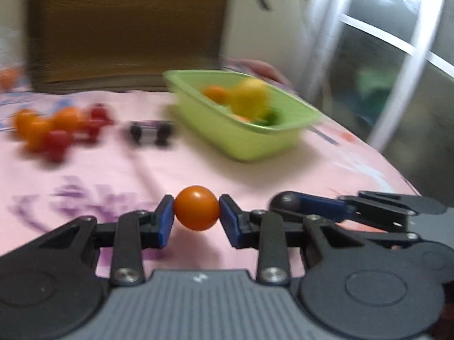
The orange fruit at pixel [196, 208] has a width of 3 centimetres.
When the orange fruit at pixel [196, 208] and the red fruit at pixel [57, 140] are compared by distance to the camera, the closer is the orange fruit.
